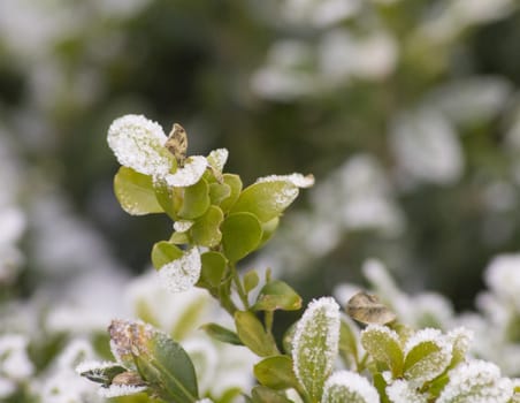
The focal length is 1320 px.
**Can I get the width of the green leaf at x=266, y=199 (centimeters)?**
about 0.8 centimeters

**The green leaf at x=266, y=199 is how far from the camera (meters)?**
about 0.293 meters

